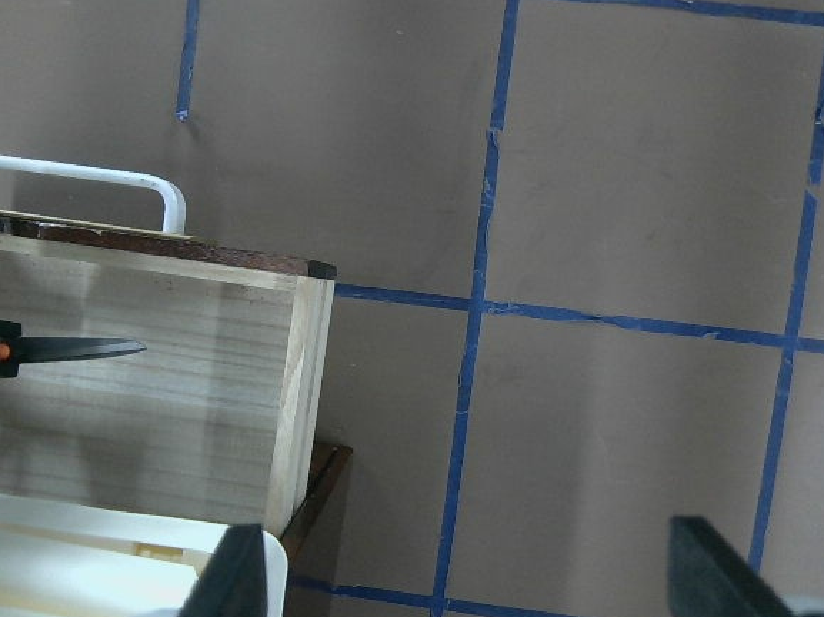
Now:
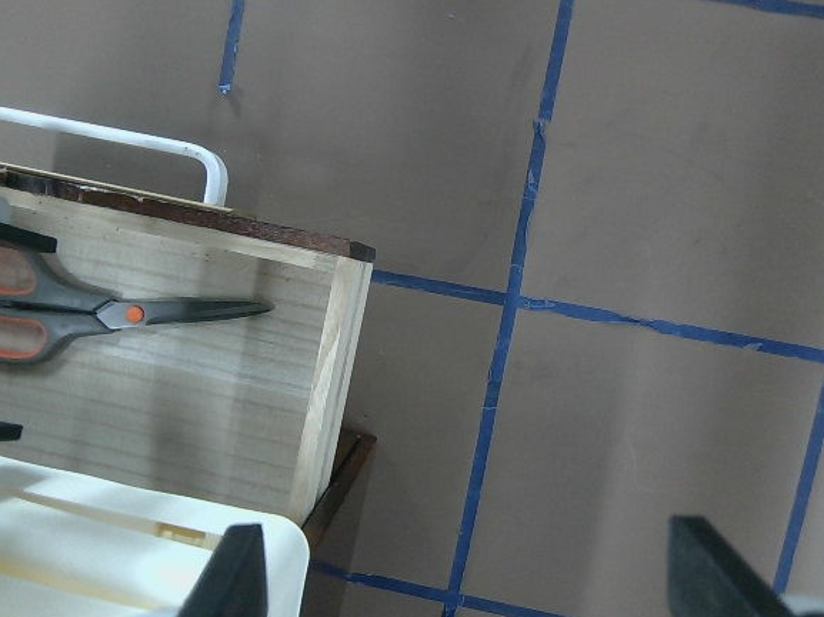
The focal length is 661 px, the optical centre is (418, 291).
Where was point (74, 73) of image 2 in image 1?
[29, 109]
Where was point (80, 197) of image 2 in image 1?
[39, 234]
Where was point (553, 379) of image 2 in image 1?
[521, 380]
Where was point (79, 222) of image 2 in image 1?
[40, 258]
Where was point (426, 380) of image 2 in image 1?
[398, 390]
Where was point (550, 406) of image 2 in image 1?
[520, 407]
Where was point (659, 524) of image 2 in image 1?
[634, 515]
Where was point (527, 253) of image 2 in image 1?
[488, 259]
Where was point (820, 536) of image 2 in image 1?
[788, 515]
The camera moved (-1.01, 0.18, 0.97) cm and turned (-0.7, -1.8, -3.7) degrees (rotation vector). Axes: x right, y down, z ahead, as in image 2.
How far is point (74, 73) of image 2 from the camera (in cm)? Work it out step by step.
Same point in image 1: (29, 109)
Lens distortion: small
Corrected for the turn = (29, 109) rotated by (0.7, 1.8, 3.7) degrees = (68, 80)
Parallax in y = 80 - 73 = 7 px, too small to triangulate
Depth by eye ≈ 51.9 cm
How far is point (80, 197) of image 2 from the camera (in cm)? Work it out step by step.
Same point in image 1: (39, 234)
Lens distortion: small
Corrected for the turn = (39, 234) rotated by (0.7, 1.8, 3.7) degrees = (70, 204)
Parallax in x = 70 - 80 = -10 px
Pixels from centre = 70 - 418 = -348 px
Depth = (focal length × move right - pixels from centre × move ahead) / parallax = (661 × (-1.01) - (-348) × 0.97) / (-10) = (-667.61 - (-337.56)) / (-10) = -330.05 / (-10) = 33.0 cm
